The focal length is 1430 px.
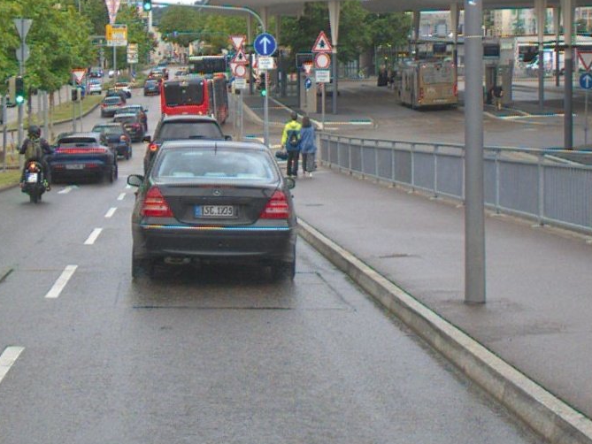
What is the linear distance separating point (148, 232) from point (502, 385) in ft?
19.7

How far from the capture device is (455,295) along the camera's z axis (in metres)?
12.0

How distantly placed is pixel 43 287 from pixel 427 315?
4588 millimetres

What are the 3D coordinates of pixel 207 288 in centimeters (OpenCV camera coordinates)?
(-88, 63, 1421)

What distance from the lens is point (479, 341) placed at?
957 centimetres

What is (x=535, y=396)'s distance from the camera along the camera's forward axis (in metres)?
7.89

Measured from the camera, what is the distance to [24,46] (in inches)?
1794

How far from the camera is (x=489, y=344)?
9.46m

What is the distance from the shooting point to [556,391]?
7834 mm

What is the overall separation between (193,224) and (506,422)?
6.27 m

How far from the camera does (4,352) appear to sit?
32.4 feet

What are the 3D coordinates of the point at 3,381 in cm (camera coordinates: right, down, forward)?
(-179, 93, 873)

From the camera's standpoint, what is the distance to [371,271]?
14.2m

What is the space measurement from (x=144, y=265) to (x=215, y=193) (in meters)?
0.99

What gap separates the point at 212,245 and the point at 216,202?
0.39 m

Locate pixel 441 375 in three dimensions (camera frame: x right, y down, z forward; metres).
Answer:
(0.93, 0.93, 9.29)

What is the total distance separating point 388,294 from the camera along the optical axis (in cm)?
1280
